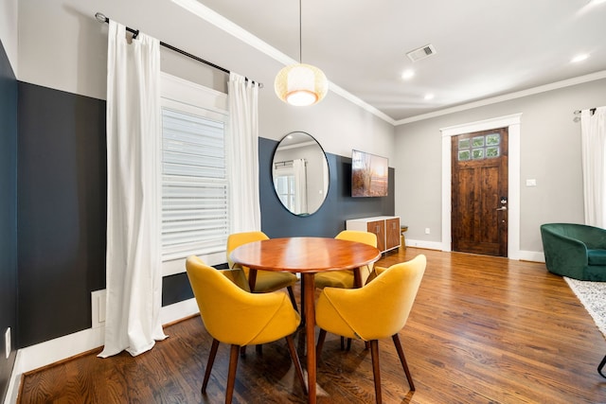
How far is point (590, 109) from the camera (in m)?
3.601
